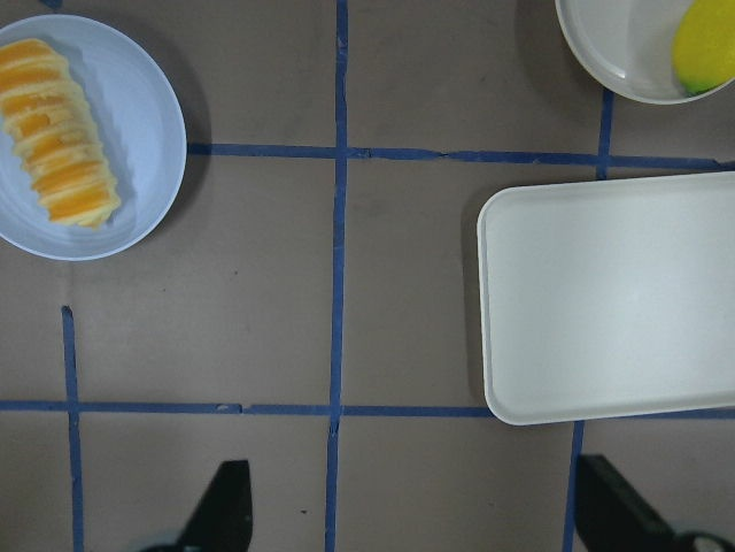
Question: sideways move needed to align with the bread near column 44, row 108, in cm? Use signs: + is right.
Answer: -27.0

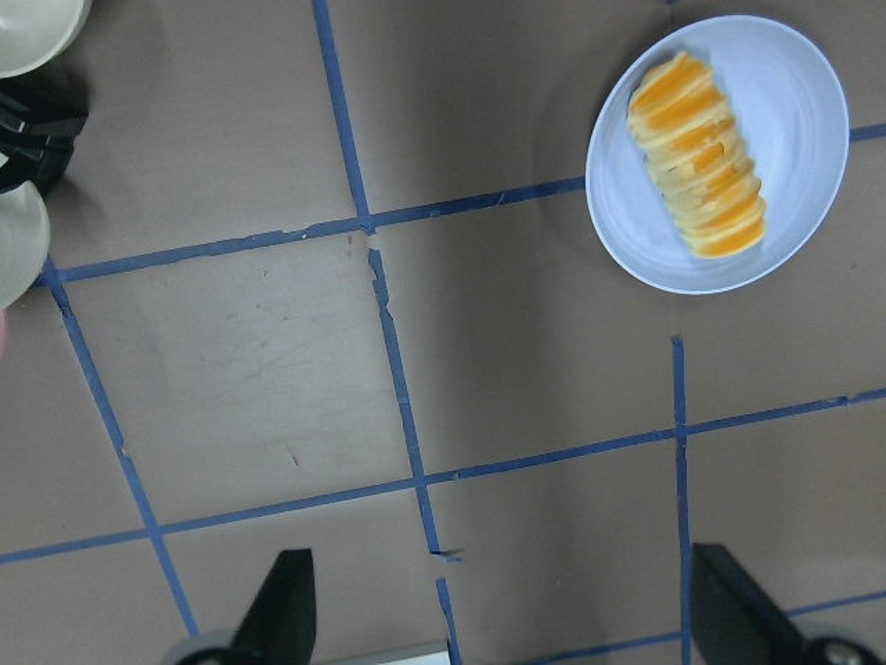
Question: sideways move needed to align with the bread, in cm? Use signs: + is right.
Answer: +14.6

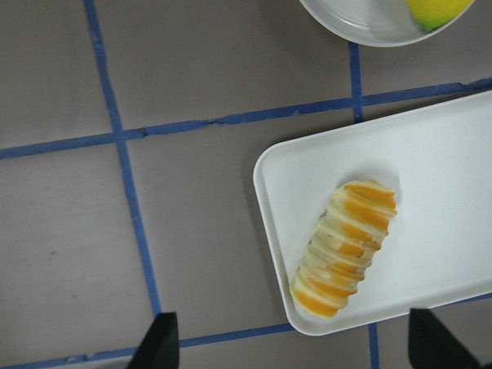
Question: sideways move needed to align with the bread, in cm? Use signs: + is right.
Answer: +7.1

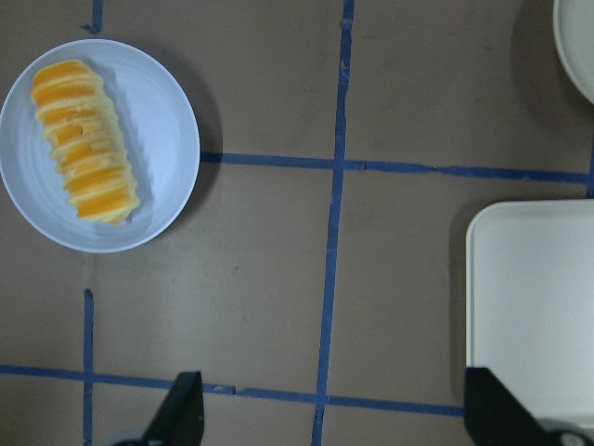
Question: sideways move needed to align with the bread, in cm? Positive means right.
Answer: -21.0

